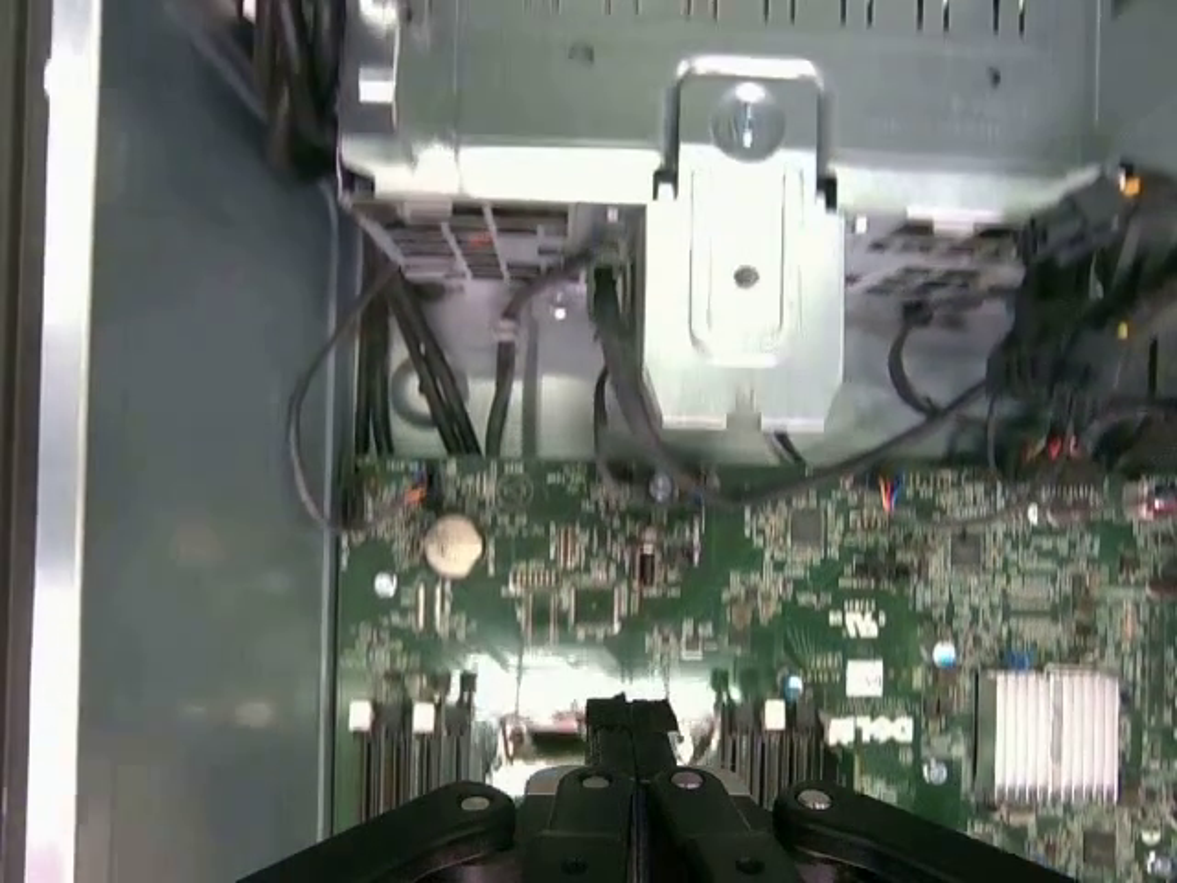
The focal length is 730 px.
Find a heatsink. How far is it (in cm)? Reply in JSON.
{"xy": [1049, 725], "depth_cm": 25.2}
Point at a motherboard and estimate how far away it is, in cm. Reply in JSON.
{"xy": [946, 642], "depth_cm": 25.2}
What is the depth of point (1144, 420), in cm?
25.9
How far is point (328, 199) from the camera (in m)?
0.237
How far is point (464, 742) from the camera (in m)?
0.251
